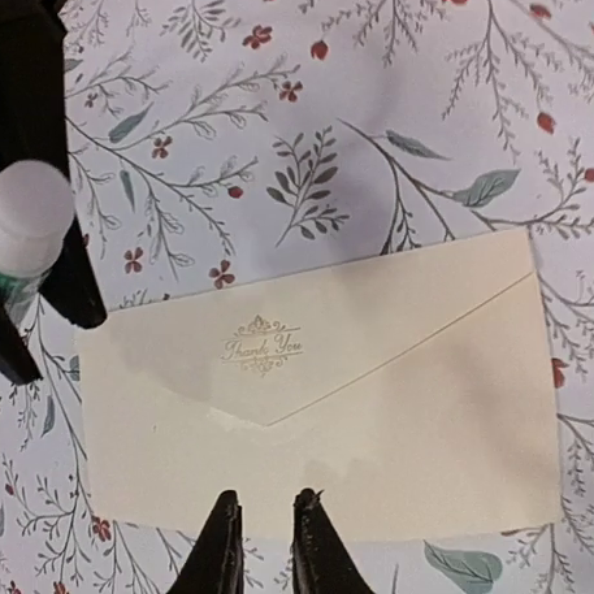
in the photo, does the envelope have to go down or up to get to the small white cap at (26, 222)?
Up.
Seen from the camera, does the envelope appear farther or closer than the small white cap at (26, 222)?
Farther.
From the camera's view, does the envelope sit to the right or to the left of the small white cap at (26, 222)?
Right.
